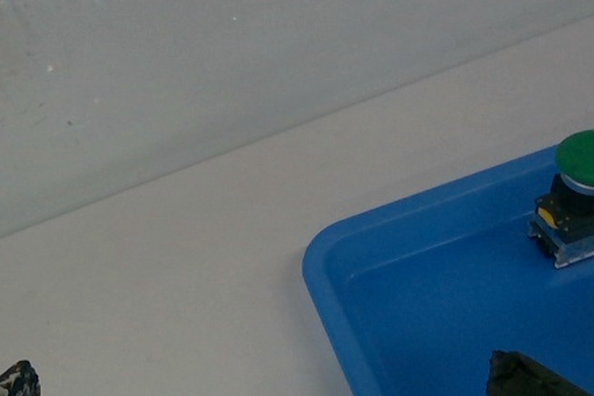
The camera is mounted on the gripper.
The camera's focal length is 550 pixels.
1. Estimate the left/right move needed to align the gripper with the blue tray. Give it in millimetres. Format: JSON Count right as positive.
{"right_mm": 123}
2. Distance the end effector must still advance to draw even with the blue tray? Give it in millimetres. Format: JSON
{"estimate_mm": 207}
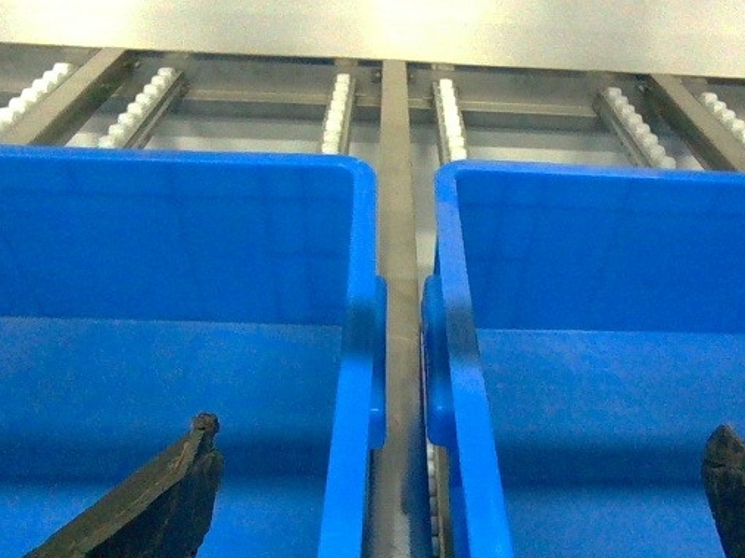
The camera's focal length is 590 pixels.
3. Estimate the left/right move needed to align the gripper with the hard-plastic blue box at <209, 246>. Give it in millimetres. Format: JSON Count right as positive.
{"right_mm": -166}
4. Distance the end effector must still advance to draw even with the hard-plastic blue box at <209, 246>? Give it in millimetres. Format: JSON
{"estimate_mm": 338}
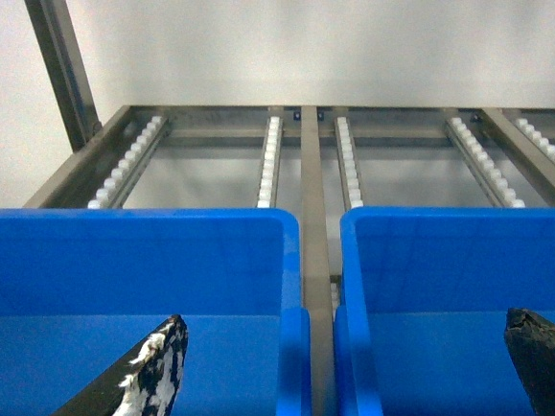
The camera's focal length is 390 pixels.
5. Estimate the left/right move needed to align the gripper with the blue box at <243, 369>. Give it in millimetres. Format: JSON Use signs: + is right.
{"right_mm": -86}
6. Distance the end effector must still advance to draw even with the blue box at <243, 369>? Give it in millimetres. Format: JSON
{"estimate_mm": 219}
